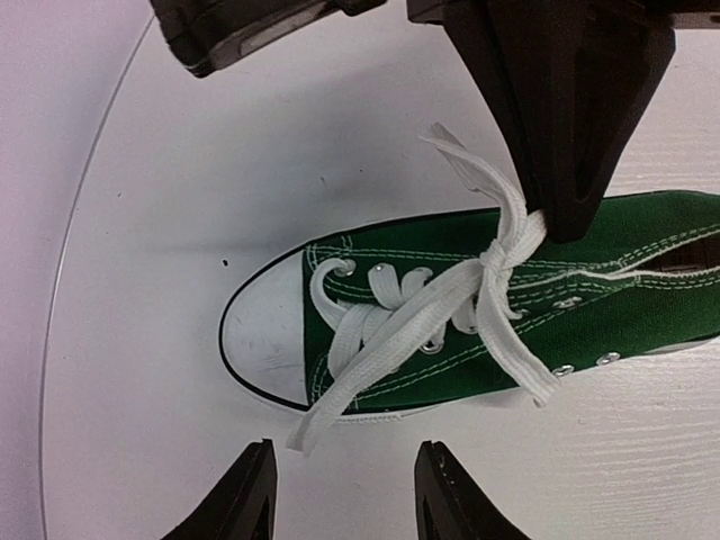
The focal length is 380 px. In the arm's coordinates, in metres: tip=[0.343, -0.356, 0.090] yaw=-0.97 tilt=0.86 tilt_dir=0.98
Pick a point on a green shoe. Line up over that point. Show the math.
Green shoe: at (384, 320)
Spot straight below the gripper: (423, 427)
Offset right in the image ≈ -0.002 m
Offset up in the image ≈ 0.044 m
Image right, in the arm's axes = (cos(yaw), sin(yaw)) = (cos(-0.97), sin(-0.97)) = (0.565, -0.825)
Image up, in the arm's axes = (-sin(yaw), cos(yaw)) = (0.825, 0.565)
Move = offset right × image right + offset up × image up = -0.002 × (0.565, -0.825) + 0.044 × (0.825, 0.565) = (0.035, 0.027) m
Target = tip + move = (0.343, -0.356) + (0.035, 0.027) = (0.378, -0.329) m
Length of the move = √(0.035² + 0.027²) = 0.044 m
Already lined up (within 0.02 m)? 0.044 ≥ 0.02, so no
